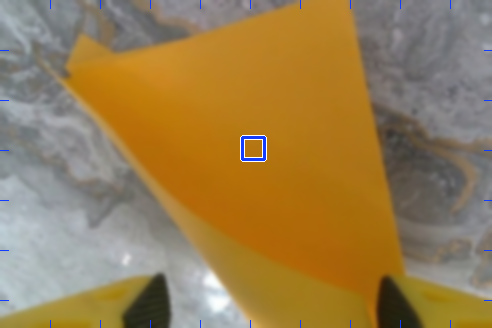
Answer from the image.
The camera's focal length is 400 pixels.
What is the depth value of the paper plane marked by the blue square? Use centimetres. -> 10.9
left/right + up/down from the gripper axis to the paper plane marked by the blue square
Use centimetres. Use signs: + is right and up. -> [-0.5, 2.4]
